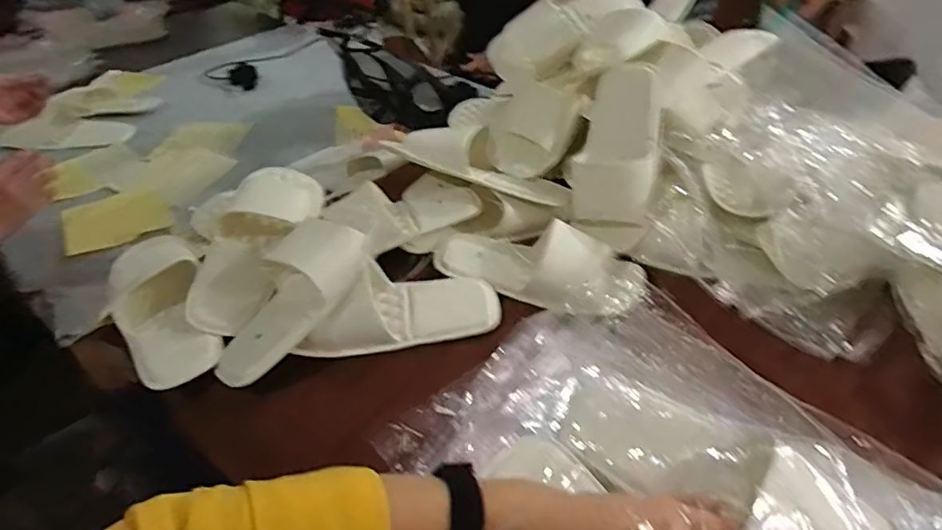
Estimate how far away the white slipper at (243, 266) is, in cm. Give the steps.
Edge pixels: (284, 167), (193, 326)
True size across the view ≈ 20.8 cm
Apparent size = sqrt((284 - 193)^2 + (326 - 167)^2) = 183 px
Focal length ≈ 590 px
Depth = focal length * true size / apparent size = 590 * 20.8 / 183 = 67.1 cm
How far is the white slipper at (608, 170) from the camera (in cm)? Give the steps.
Edge pixels: (633, 64), (602, 241)
True size across the view ≈ 22.3 cm
Apparent size = sqrt((633 - 602)^2 + (241 - 64)^2) = 180 px
Depth = focal length * true size / apparent size = 590 * 22.3 / 180 = 73.1 cm
